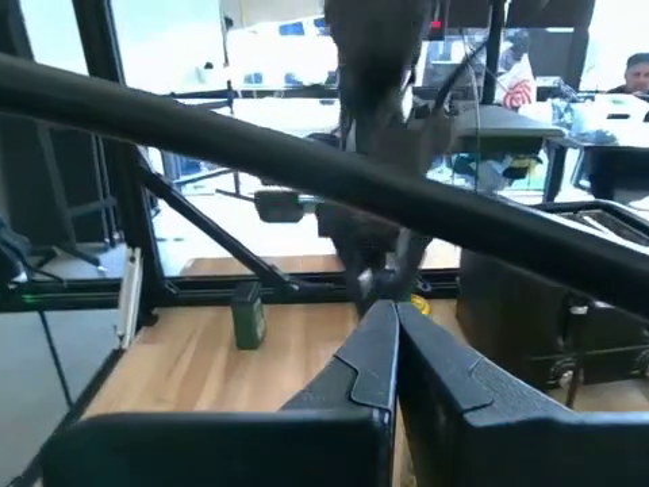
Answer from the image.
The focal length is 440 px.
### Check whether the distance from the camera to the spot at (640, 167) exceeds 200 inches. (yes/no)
no

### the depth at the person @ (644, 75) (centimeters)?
~263.6 centimeters

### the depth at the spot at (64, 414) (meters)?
~0.540 meters

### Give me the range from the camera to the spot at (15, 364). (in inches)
~69.1 inches

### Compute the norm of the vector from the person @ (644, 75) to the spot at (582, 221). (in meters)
~2.827 meters

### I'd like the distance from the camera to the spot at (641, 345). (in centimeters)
~47.5 centimeters

